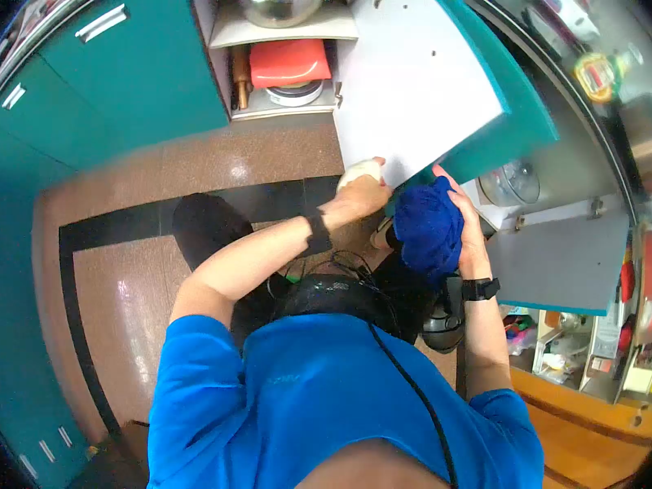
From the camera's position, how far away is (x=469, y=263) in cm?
35.8

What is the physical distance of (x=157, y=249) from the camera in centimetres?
85.8

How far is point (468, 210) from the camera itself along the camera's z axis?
0.326 metres

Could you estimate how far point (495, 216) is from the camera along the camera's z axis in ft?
3.240

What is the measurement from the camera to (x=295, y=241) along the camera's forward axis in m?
0.319

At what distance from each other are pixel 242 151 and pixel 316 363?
0.931 metres

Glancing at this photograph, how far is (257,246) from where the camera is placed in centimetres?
29.3

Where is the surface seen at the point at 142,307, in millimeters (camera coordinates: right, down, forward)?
(-798, 275, 851)

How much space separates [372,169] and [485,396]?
0.375 m

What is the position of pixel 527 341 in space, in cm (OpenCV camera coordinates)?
(106.2, 52.1, 93.2)

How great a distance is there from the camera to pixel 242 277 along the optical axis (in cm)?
28.9

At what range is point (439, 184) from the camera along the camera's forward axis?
352mm

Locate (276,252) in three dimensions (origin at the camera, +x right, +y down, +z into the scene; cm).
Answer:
(-6.1, 1.0, 30.8)

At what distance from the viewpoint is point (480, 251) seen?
1.121 feet
